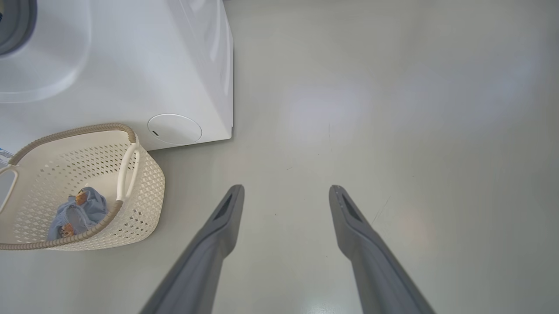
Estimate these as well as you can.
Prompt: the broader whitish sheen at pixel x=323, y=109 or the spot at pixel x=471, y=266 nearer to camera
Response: spot at pixel x=471, y=266

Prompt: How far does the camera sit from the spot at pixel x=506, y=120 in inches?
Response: 18.3

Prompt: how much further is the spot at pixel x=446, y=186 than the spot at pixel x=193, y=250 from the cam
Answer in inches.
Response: 13.6

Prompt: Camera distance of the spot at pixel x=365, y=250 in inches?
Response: 2.6

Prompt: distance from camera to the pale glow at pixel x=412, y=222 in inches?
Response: 15.2

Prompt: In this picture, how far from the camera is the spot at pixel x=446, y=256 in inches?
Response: 13.9

